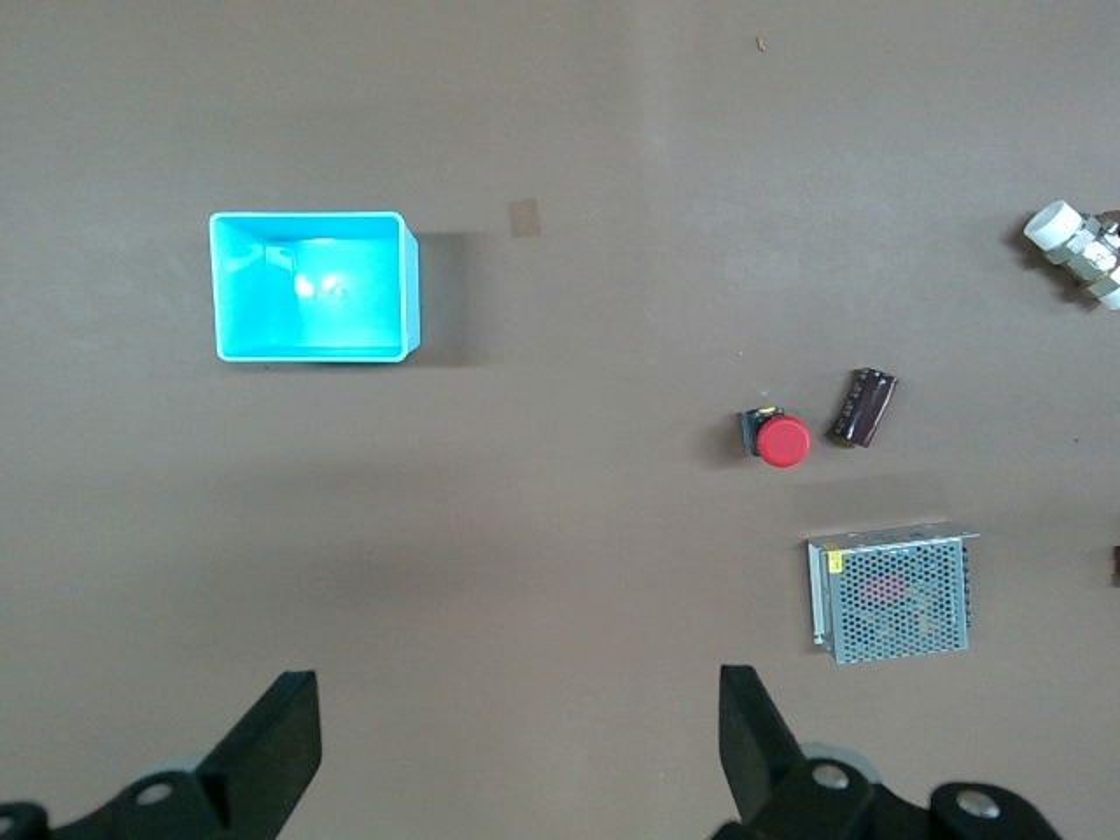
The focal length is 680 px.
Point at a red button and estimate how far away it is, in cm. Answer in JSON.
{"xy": [783, 436], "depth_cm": 49.9}
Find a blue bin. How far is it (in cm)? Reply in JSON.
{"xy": [312, 287], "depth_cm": 56.7}
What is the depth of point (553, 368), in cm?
57.1
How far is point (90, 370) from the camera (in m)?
0.58
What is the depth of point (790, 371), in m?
0.57
